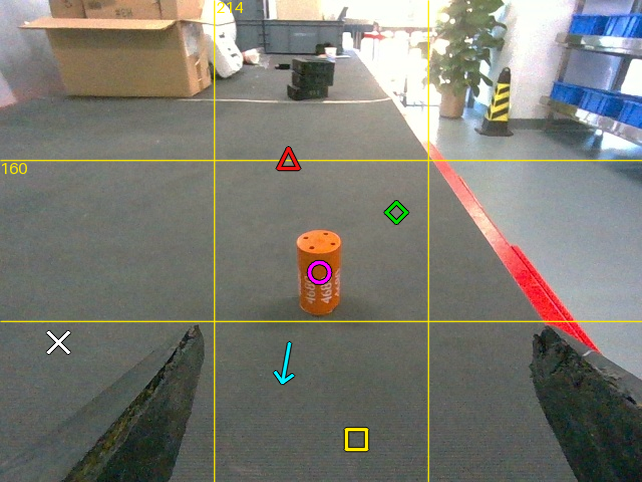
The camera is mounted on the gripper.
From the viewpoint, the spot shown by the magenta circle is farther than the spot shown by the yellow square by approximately 0.091 m.
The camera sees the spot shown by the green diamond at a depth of 0.654 m.
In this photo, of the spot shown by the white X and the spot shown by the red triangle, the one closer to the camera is the spot shown by the white X.
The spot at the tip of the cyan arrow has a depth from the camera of 0.351 m.
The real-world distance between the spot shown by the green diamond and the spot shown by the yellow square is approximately 0.414 m.
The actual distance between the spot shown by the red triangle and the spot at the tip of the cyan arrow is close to 0.618 m.
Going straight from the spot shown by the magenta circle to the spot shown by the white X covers 0.262 m.
